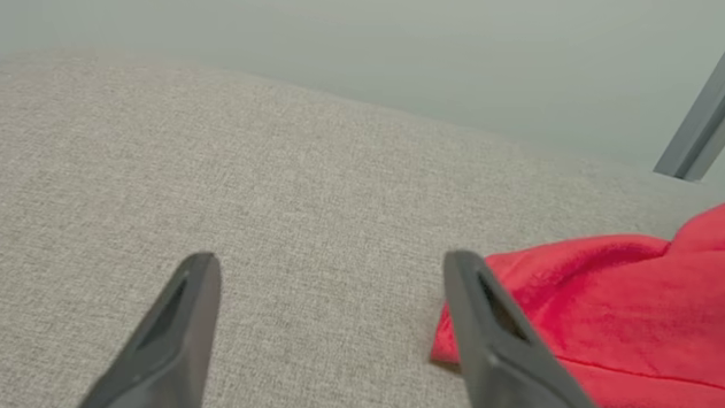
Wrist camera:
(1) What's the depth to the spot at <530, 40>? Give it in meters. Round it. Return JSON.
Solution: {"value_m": 0.65}
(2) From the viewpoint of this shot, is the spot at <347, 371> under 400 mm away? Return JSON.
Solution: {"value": true}
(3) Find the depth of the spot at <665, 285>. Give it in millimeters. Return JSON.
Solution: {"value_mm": 231}
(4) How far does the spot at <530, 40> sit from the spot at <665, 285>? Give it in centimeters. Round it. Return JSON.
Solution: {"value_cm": 48}
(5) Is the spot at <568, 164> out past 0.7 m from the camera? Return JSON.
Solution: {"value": false}
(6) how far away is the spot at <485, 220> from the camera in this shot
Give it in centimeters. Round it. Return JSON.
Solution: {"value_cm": 30}
